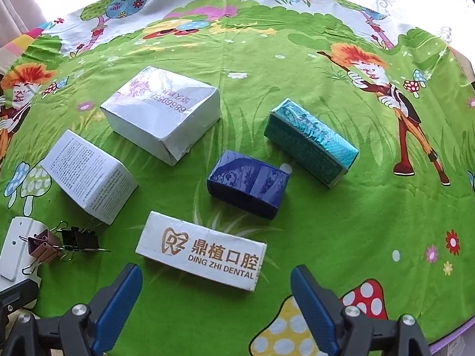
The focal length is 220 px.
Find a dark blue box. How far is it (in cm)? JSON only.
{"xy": [246, 183], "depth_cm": 13.4}
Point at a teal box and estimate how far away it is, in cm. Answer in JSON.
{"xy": [293, 128], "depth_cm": 14.0}
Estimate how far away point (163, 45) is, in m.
0.25
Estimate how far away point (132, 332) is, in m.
0.13
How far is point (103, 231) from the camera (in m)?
0.15
